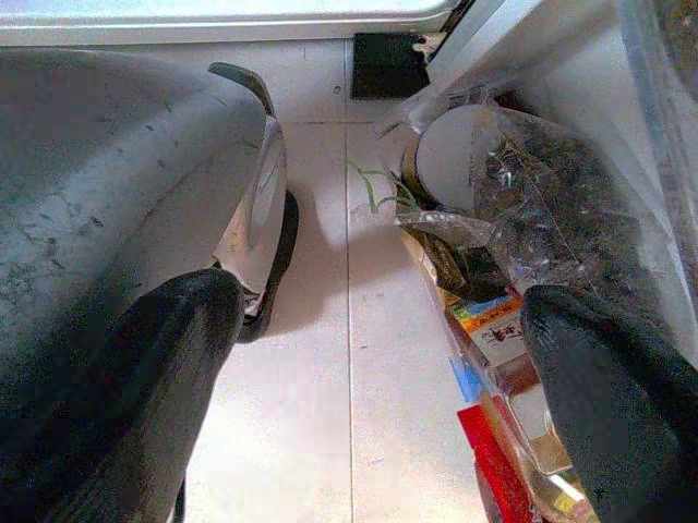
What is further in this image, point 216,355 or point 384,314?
point 384,314

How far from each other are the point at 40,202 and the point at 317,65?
0.525 m

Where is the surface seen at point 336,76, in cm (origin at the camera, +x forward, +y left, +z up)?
(55.0, 1.7, 22.3)

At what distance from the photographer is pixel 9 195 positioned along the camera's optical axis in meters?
0.074

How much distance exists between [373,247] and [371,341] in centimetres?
12.1

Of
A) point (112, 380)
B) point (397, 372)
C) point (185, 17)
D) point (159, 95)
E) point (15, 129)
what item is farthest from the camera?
point (397, 372)

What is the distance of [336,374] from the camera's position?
0.568m

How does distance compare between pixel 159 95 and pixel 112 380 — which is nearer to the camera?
pixel 112 380

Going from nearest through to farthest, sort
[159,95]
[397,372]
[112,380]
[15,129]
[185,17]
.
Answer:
1. [112,380]
2. [15,129]
3. [159,95]
4. [185,17]
5. [397,372]

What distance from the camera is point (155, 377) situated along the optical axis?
0.062 m

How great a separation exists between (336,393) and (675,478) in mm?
532

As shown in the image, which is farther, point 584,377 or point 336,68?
point 336,68

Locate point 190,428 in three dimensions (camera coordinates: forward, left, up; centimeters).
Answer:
(7.7, 2.8, -3.0)

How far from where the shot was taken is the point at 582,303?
84mm

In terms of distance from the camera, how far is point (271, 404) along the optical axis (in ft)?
1.858

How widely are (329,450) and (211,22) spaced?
0.532 meters

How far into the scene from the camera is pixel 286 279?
0.572 meters

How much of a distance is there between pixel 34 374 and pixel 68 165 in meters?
0.039

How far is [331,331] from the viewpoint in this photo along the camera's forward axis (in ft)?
1.866

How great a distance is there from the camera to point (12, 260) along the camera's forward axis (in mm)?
69

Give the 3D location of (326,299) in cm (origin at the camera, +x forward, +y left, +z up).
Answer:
(57.1, 3.0, -5.6)

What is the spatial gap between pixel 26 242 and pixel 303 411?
53.6 cm

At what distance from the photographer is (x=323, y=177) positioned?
0.564 meters
